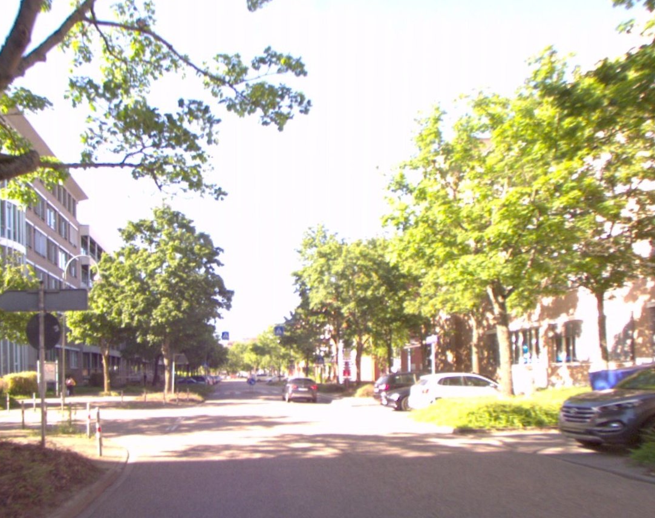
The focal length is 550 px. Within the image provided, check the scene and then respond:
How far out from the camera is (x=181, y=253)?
33201mm

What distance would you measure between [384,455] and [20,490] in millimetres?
7368

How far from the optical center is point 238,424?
17.3 meters

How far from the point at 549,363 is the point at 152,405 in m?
22.8

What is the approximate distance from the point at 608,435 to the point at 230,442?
7.84m

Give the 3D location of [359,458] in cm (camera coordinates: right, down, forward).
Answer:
(58, 388, 1059)

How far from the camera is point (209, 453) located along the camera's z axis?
34.8 ft

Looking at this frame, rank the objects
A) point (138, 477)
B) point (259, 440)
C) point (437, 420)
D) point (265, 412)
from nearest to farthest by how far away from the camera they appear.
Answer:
point (138, 477) → point (259, 440) → point (437, 420) → point (265, 412)

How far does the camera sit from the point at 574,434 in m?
10.7

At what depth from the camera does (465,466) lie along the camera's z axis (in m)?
9.92

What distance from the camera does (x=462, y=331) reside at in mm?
45706

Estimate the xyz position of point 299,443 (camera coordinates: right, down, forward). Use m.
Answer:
(-0.72, 4.43, 12.96)

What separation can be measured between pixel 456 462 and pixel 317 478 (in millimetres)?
3350

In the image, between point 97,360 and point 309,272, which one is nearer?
point 309,272

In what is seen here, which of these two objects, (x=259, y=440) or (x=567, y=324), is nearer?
(x=259, y=440)

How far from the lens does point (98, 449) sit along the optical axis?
430 inches

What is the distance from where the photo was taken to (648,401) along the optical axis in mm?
10506

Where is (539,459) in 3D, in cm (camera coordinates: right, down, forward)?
(394, 386, 1090)

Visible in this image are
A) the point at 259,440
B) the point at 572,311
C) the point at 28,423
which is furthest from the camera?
the point at 572,311

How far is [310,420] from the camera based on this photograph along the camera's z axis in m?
19.3

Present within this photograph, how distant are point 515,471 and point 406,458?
1.97 m

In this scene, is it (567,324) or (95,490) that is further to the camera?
(567,324)

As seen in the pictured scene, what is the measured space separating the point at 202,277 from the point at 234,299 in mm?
4224
